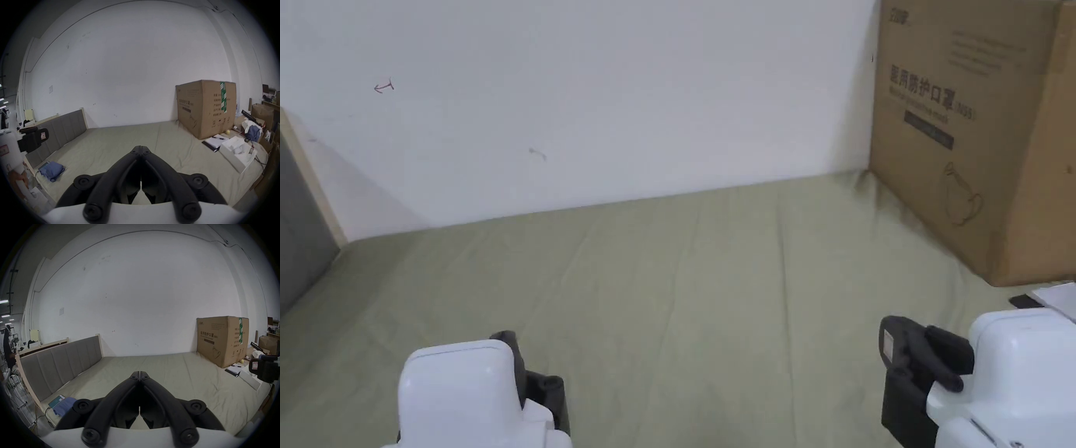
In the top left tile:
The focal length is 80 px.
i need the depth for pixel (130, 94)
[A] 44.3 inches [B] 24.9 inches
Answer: [A] 44.3 inches
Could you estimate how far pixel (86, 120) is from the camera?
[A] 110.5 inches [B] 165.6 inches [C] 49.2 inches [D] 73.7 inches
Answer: [C] 49.2 inches
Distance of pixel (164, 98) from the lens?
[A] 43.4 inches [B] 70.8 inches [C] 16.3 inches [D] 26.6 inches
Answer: [A] 43.4 inches
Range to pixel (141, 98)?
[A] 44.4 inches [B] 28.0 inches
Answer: [A] 44.4 inches
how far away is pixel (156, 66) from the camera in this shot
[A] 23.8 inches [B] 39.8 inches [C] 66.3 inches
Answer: [B] 39.8 inches
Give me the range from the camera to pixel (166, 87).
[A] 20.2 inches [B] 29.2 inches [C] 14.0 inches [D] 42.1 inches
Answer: [D] 42.1 inches
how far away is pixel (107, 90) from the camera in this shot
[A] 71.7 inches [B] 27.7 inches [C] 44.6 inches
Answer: [C] 44.6 inches
